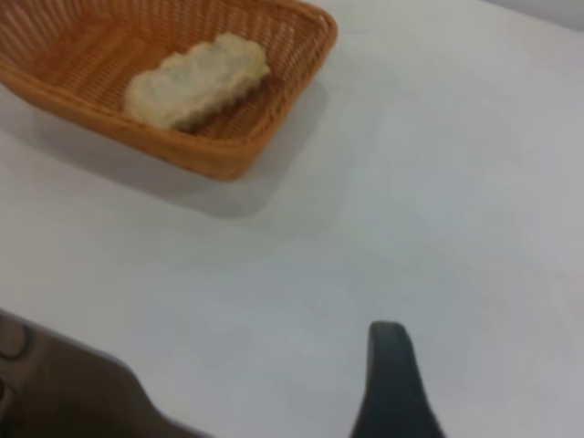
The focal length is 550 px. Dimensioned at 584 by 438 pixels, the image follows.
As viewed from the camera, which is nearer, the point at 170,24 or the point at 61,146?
the point at 61,146

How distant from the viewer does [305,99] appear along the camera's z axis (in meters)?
0.56

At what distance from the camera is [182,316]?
1.416 feet

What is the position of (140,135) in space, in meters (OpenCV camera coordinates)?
(-0.110, -0.066, 0.420)

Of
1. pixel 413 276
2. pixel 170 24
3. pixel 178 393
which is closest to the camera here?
pixel 178 393

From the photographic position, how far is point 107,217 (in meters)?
0.47

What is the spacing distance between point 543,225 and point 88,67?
0.45 meters

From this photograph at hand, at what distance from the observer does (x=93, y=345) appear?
0.41m

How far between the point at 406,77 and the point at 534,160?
0.15 metres

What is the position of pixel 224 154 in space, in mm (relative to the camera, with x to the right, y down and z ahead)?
(-46, -50, 406)

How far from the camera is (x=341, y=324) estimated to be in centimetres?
44.0

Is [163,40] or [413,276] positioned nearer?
[413,276]

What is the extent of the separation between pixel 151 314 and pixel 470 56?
0.44 metres

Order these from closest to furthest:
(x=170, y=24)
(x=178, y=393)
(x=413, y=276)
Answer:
(x=178, y=393) → (x=413, y=276) → (x=170, y=24)

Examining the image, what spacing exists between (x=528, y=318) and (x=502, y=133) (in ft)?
0.65

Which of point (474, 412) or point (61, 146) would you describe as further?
point (61, 146)

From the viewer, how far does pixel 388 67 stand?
23.31 inches

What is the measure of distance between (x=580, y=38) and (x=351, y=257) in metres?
0.41

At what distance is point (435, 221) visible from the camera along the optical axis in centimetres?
49.7

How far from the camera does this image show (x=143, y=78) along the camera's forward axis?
482mm

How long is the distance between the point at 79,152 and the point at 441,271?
33.5cm

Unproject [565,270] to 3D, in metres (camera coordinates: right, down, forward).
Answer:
(0.239, 0.041, 0.483)

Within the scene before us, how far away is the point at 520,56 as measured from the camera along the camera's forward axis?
619 mm
